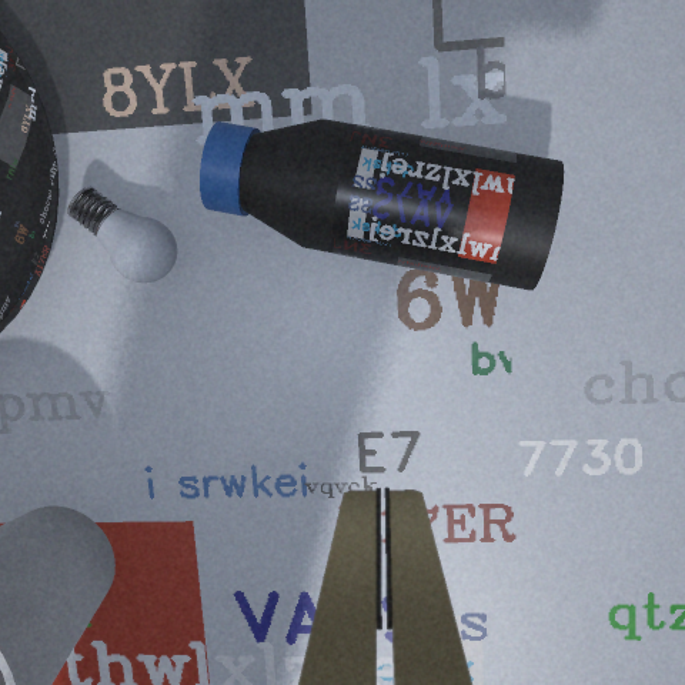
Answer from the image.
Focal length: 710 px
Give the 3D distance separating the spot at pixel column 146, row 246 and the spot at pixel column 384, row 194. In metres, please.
0.090 metres
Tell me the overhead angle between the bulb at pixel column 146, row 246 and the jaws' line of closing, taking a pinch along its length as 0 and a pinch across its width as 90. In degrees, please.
39°
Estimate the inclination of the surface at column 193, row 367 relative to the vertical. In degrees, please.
90°
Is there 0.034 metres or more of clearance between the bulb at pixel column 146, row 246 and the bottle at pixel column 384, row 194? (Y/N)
N
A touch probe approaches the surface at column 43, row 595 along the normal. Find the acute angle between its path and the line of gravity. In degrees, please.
83°
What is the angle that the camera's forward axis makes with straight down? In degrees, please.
12°
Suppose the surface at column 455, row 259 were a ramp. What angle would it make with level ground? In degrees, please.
45°
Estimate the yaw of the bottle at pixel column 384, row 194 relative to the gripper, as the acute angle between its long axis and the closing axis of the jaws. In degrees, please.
11°
